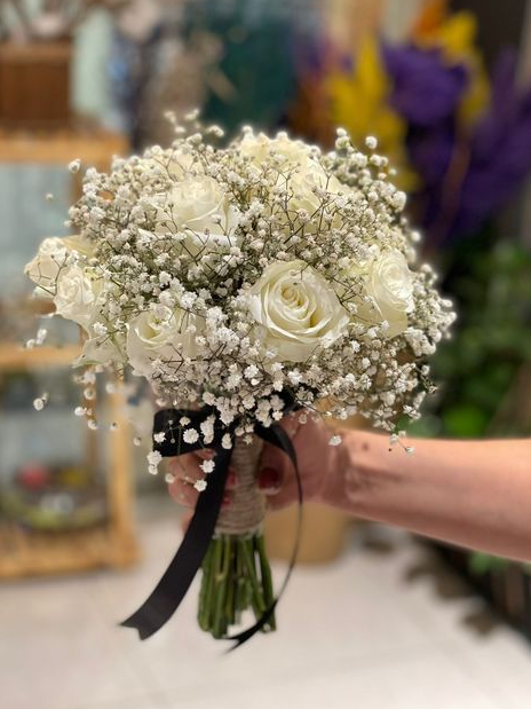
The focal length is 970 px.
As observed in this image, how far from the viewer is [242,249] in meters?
1.11

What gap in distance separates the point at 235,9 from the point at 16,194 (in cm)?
82

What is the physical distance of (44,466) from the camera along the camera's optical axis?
2.84 meters

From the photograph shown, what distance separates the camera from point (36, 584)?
8.68 ft

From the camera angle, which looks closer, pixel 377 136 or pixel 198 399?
pixel 198 399

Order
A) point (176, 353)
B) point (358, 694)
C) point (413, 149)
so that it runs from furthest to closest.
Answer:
point (413, 149)
point (358, 694)
point (176, 353)

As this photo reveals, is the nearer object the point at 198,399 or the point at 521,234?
the point at 198,399

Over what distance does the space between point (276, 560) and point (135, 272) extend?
173cm

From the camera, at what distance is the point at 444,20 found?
312 centimetres

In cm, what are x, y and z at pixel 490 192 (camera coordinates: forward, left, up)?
(270, -63, 45)

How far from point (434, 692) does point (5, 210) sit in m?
1.67

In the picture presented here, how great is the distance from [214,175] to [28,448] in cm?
183

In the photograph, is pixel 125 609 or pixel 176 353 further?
pixel 125 609

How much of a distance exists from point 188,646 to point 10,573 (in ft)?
1.84

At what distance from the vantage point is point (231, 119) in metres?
2.78

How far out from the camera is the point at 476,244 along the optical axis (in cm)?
304

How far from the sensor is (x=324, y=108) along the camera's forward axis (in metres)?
2.68

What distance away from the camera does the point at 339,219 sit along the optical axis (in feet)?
3.74

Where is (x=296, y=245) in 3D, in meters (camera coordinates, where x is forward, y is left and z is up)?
(1.12, -0.04, 0.13)

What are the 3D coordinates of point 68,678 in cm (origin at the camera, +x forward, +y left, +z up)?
(229, 46, -76)

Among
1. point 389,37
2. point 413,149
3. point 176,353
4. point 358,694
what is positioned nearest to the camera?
point 176,353

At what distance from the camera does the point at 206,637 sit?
2.44m

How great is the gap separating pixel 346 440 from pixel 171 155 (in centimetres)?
50
